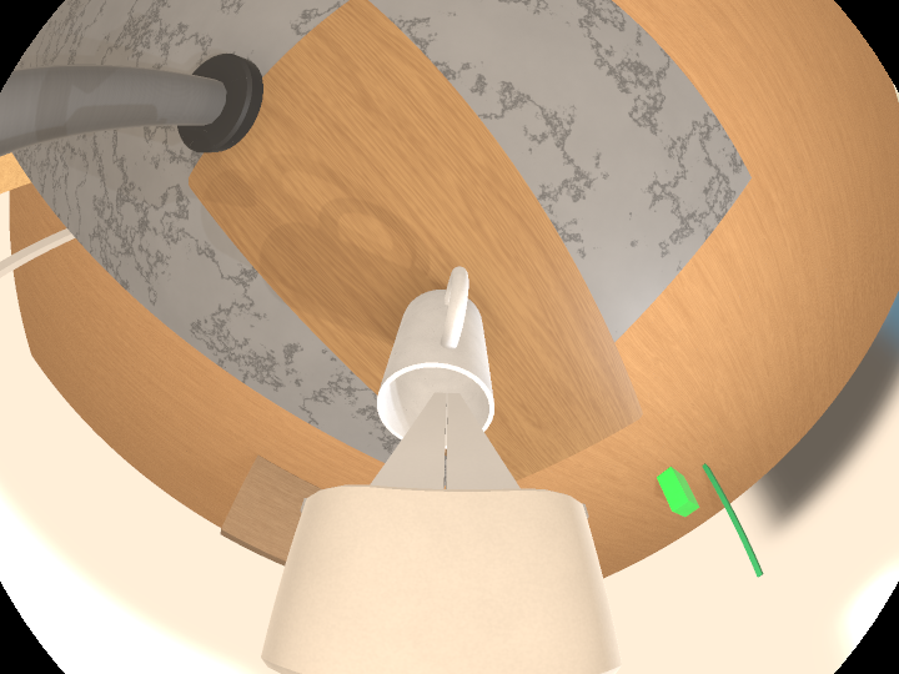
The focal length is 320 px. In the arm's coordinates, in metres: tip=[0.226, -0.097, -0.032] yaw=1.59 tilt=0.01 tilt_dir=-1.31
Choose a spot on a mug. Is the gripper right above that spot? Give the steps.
Mug: pixel (437, 352)
Spot straight below the gripper: (449, 345)
Error right in the image ≈ -0.007 m
Error up in the image ≈ -0.002 m
Image right, in the arm's axes = (cos(yaw), sin(yaw)) = (cos(1.59), sin(1.59)) = (-0.019, 1.000)
Image up, in the arm's axes = (-sin(yaw), cos(yaw)) = (-1.000, -0.019)
Move = error right × image right + error up × image up = -0.007 × (-0.019, 1.000) + (-0.002) × (-1.000, -0.019) = (0.002, -0.007) m
New position = tip + move = (0.226, -0.097) + (0.002, -0.007) = (0.228, -0.104) m
Distance to move = √(0.002² + (-0.007)²) = 0.007 m
Lined up (within 0.02 m)? 0.007 < 0.02, so yes
